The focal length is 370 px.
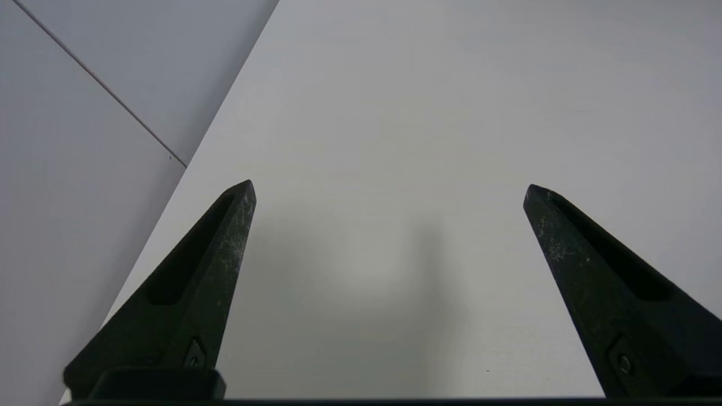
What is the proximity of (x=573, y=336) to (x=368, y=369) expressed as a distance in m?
0.101

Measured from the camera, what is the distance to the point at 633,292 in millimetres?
80

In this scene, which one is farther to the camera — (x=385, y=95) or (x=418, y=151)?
(x=385, y=95)

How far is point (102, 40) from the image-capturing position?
22.1cm

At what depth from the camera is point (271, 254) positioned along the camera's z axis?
229 millimetres

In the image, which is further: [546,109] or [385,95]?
[385,95]

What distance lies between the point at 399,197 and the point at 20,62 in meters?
0.215

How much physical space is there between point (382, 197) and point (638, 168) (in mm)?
151

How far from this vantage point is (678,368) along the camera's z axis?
2.48 inches

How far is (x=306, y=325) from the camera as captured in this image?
202 millimetres

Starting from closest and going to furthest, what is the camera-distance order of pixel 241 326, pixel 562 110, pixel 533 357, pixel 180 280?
pixel 180 280, pixel 533 357, pixel 241 326, pixel 562 110

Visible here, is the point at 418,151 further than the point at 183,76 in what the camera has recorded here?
No

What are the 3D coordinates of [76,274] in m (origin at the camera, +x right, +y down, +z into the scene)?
(-0.176, 0.043, 0.223)

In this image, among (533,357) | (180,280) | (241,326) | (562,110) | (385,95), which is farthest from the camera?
(385,95)

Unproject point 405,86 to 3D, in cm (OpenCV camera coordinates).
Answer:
(3.5, -9.2, 28.2)

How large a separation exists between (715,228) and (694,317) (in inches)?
6.48

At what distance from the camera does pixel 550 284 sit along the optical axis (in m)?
0.187

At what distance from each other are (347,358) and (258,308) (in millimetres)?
61

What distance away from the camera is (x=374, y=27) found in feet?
1.078

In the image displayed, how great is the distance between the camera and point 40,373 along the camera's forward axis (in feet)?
0.687

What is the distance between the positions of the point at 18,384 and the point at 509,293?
27.2cm

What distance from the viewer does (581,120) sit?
23.4 cm

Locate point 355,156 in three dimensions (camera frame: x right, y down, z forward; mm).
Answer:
(-3, -34, 256)
